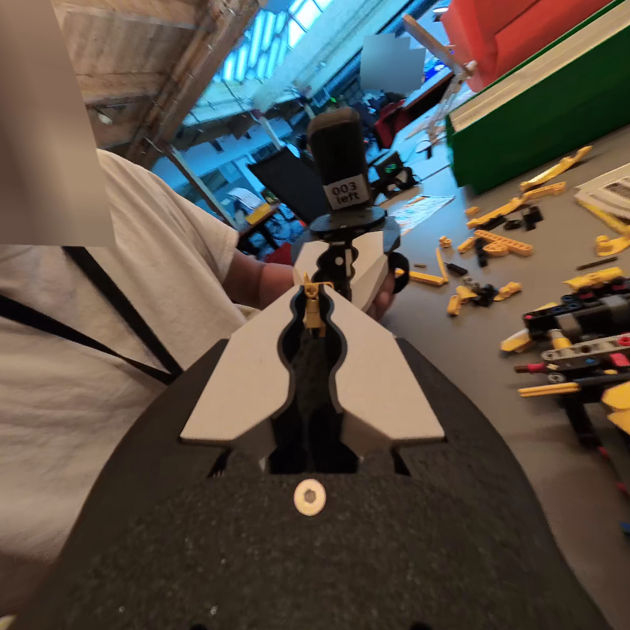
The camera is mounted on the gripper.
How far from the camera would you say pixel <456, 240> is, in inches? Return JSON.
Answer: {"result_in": 14.3}
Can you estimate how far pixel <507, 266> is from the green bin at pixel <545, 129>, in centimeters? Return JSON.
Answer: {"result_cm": 22.9}
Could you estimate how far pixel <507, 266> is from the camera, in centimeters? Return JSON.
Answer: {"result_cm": 27.0}
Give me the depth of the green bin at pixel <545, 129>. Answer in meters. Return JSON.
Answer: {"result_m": 0.343}
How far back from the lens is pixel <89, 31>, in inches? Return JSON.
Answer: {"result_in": 122.2}
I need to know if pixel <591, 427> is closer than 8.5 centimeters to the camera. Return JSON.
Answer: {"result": false}
